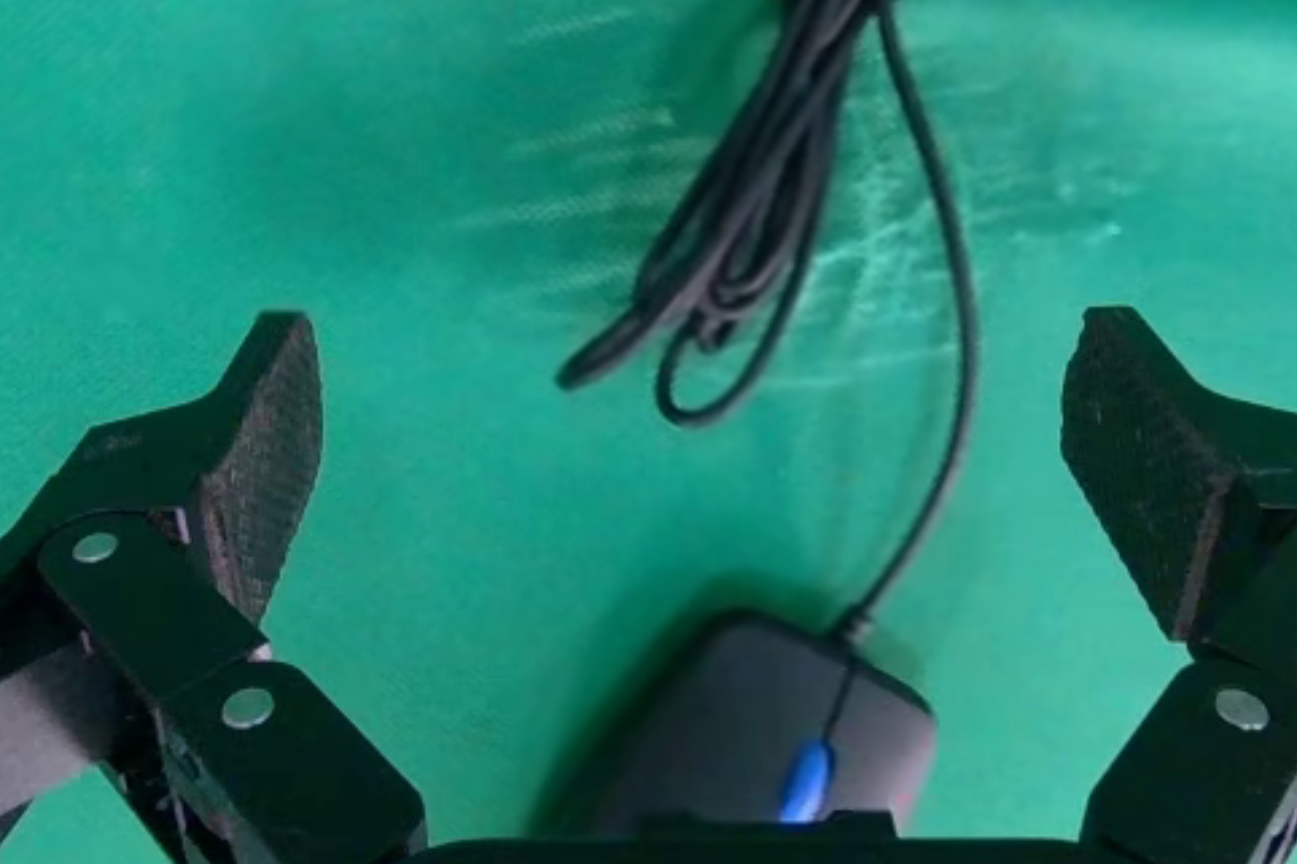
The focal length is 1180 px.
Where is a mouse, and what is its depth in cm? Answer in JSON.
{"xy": [770, 736], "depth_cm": 21.9}
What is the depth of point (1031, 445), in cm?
21.6
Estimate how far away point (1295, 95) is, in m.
0.20
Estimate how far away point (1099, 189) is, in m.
0.20
